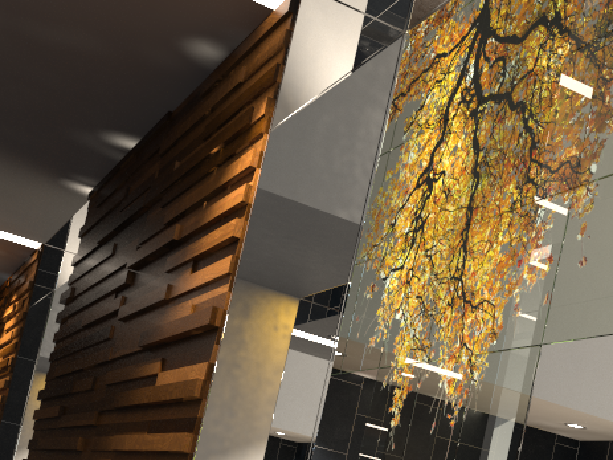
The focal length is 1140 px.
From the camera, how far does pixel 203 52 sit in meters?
3.80

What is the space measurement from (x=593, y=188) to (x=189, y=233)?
137 cm

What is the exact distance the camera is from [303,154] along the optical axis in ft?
10.2

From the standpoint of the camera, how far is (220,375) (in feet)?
9.64

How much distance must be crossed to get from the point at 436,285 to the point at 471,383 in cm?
67

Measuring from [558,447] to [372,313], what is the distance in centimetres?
496

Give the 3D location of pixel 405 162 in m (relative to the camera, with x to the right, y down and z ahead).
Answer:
(0.47, -0.31, 5.58)

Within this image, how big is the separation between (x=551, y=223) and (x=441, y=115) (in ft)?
4.49

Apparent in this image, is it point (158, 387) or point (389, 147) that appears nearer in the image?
point (158, 387)

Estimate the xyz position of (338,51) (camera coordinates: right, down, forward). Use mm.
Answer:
(91, -458, 3208)

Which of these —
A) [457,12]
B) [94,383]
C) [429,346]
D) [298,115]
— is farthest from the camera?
[457,12]

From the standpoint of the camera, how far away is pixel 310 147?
123 inches

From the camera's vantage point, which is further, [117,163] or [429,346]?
[117,163]

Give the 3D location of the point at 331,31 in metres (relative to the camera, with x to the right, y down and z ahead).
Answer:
(0.07, -0.51, 3.21)

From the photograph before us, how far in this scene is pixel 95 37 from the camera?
12.9ft

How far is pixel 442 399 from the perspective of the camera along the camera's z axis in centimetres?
443

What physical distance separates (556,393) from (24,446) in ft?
12.4

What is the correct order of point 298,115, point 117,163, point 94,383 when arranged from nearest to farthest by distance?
point 298,115 → point 94,383 → point 117,163

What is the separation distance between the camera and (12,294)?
26.4 ft

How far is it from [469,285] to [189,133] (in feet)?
4.13

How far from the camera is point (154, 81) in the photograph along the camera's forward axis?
4150 mm

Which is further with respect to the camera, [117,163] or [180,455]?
[117,163]

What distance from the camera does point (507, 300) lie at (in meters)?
4.20
